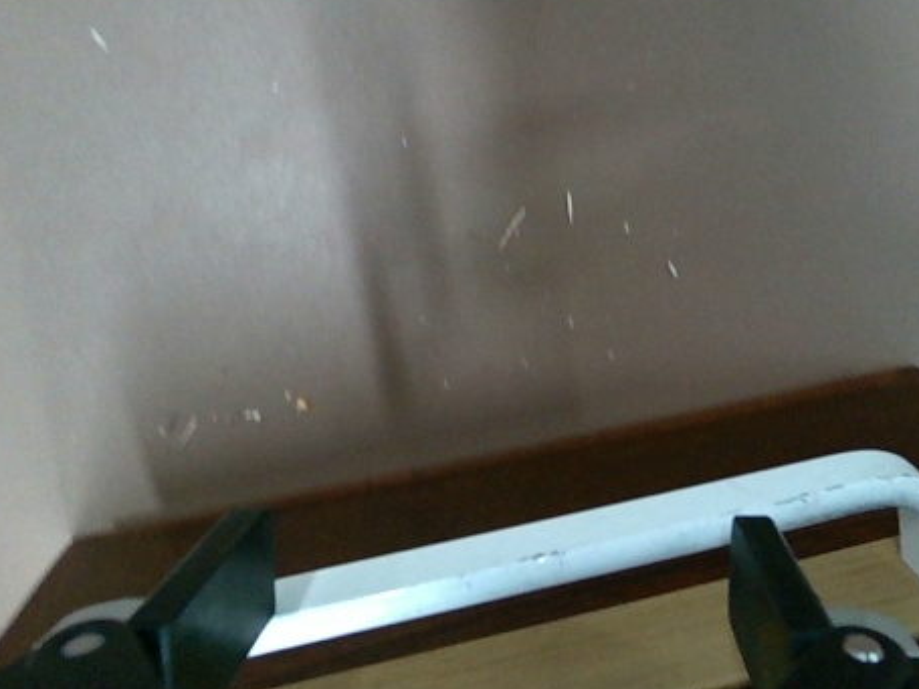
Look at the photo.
- Say how the jaws should travel, in their own frame, to arrive at the white bar. Use inches.
= 1.3 left, then 0.8 down, then 0.6 forward
